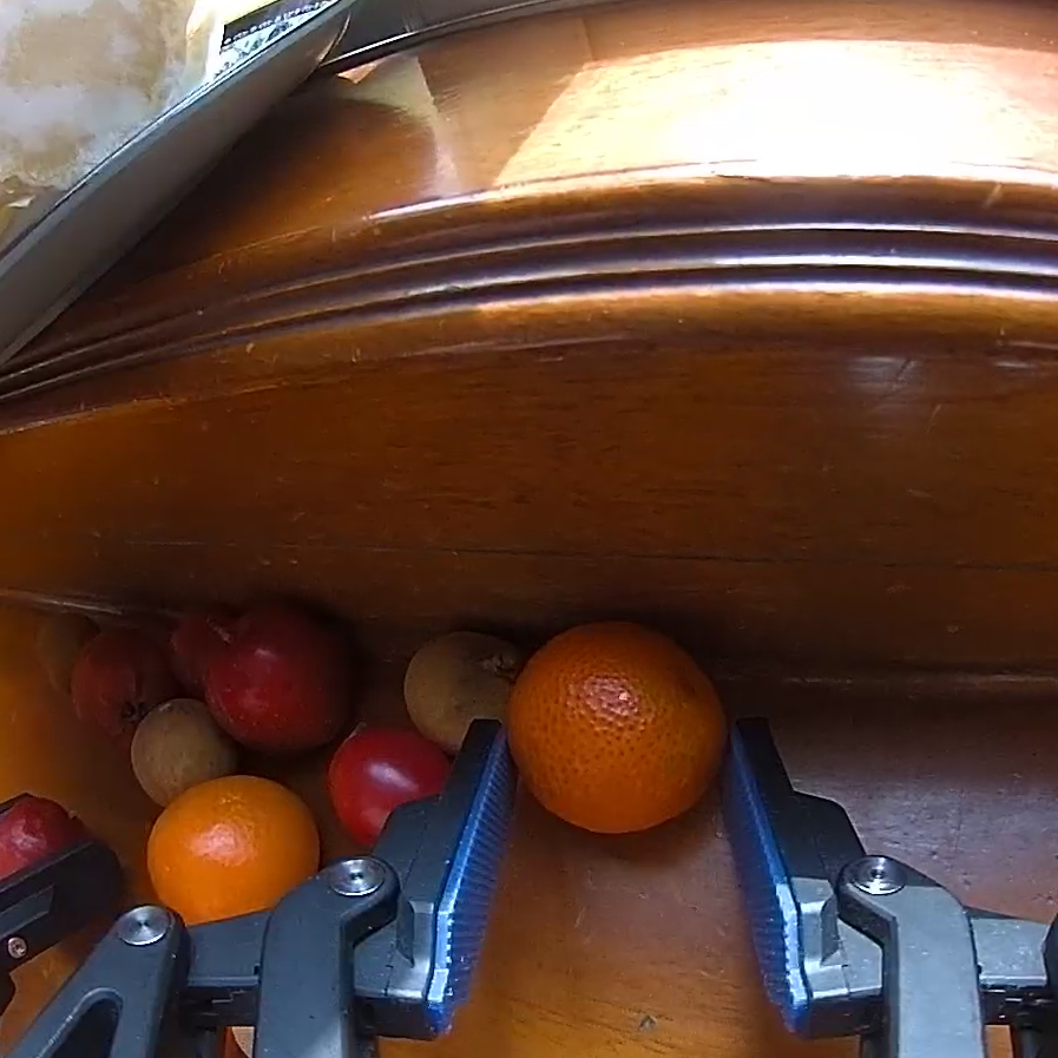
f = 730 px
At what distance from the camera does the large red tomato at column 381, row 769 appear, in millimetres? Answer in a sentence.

The range from the camera to the large red tomato at column 381, row 769 is 121 mm.

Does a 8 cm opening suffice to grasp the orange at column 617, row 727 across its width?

yes

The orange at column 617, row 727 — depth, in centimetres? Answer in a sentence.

The z-distance from the camera to the orange at column 617, row 727 is 10.6 cm.

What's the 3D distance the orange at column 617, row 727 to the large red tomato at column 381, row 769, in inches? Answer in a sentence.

As the crow flies, the orange at column 617, row 727 to the large red tomato at column 381, row 769 is 1.8 in.

